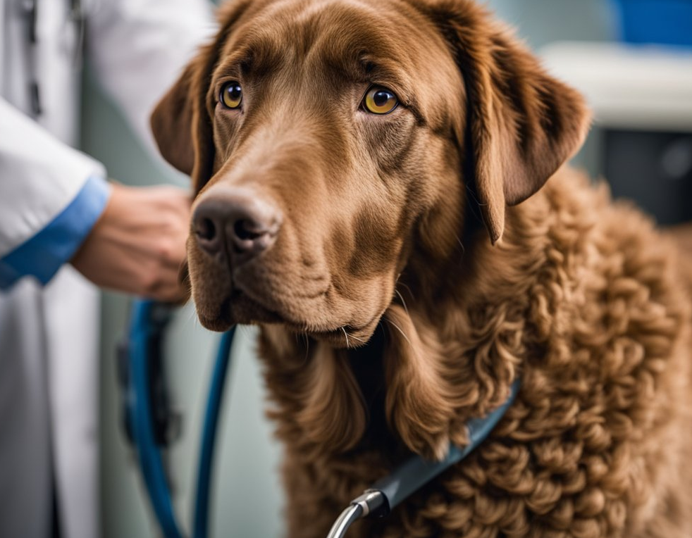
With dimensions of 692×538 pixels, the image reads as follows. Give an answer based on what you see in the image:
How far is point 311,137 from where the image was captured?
3.14ft

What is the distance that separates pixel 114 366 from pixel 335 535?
1.58m

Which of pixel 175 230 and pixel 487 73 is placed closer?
pixel 487 73

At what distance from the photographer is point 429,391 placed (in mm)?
1087

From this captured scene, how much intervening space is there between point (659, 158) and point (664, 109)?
16cm

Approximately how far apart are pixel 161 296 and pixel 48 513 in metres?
0.66

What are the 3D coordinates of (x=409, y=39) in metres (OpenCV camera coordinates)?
(0.09, -0.33, 1.01)

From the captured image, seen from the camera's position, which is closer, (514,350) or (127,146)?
(514,350)

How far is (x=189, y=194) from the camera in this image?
134 cm

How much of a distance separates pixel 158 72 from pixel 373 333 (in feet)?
2.77

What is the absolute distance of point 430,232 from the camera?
1062 millimetres

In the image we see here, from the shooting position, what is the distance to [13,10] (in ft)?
4.47

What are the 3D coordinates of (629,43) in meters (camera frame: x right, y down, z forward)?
(1.12, -0.89, 2.74)

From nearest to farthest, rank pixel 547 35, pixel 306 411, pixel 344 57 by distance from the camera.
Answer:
pixel 344 57 → pixel 306 411 → pixel 547 35

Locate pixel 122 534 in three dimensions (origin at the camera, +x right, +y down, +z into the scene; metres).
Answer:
(-0.73, 0.87, 2.31)

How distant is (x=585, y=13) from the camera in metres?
3.16

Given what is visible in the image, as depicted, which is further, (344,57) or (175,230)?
(175,230)

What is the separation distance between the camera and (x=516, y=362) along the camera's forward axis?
1095mm

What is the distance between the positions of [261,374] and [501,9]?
2.43m

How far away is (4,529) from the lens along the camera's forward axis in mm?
1560

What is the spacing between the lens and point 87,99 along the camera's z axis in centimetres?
218

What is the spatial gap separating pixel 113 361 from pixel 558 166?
5.58ft

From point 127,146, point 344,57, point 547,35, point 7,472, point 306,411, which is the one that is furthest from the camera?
point 547,35
